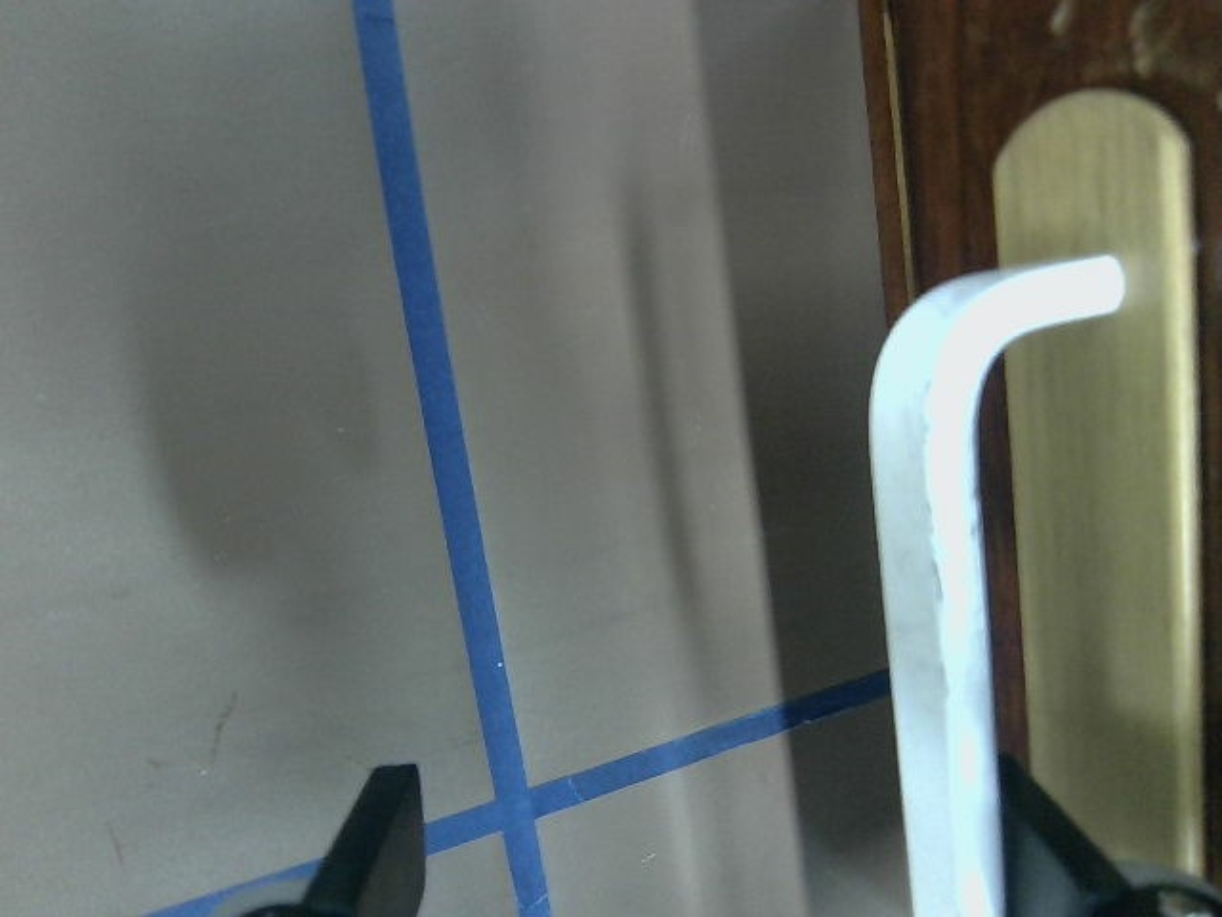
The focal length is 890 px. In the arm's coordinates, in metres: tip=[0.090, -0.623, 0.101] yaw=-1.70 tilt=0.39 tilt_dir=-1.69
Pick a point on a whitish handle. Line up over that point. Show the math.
Whitish handle: at (936, 574)
Spot straight below the gripper: (527, 628)
Offset right in the picture ≈ 0.021 m
Offset up in the picture ≈ 0.044 m
Picture right, in the arm's axes = (cos(yaw), sin(yaw)) = (cos(-1.70), sin(-1.70)) = (-0.129, -0.992)
Picture up, in the arm's axes = (-sin(yaw), cos(yaw)) = (0.992, -0.129)
Move = offset right * picture right + offset up * picture up = 0.021 * (-0.129, -0.992) + 0.044 * (0.992, -0.129) = (0.041, -0.027) m
Target = tip + move = (0.090, -0.623) + (0.041, -0.027) = (0.131, -0.650) m
Length of the move = sqrt(0.041^2 + (-0.027)^2) = 0.049 m
Already lined up (within 0.02 m)? 0.049 >= 0.02, so no
